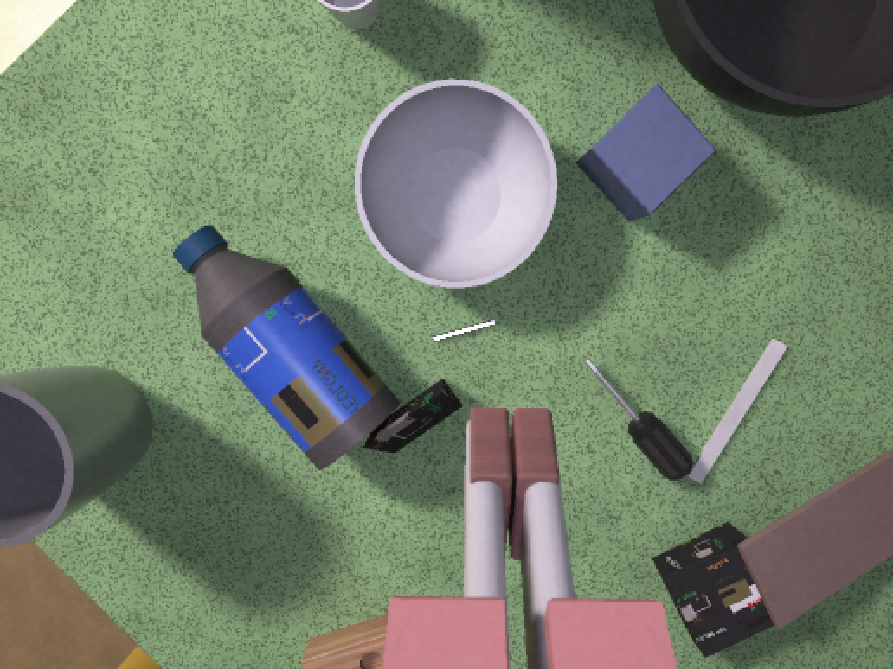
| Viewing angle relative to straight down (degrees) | 4 |
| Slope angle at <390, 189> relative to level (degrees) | 45 |
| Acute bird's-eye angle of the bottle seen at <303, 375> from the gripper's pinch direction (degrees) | 50 |
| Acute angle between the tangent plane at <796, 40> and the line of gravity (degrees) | 90 |
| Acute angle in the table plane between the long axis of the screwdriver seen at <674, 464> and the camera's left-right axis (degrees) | 49 |
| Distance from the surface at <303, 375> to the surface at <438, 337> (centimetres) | 10.0 |
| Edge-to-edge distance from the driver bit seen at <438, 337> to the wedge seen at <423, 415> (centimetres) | 2.5 |
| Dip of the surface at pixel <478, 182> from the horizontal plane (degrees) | 0 |
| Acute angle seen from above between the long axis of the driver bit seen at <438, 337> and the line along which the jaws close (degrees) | 16 |
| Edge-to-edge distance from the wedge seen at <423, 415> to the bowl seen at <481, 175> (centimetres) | 6.0 |
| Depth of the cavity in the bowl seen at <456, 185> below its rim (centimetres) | 4.6 |
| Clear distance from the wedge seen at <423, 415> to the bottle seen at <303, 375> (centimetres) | 0.4 |
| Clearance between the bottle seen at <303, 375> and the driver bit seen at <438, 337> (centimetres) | 4.5 |
